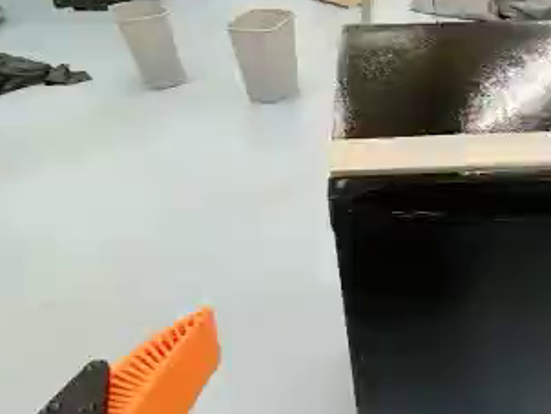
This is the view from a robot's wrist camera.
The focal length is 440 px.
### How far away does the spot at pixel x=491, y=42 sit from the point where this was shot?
0.540 meters.

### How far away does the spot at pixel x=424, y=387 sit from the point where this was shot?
0.489 meters.

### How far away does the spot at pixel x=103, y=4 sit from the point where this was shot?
4.266 meters.

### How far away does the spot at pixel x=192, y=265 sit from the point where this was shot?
1.503 meters.

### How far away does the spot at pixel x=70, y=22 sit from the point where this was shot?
4.071 meters.

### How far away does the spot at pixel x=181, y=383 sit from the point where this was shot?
0.159 meters.

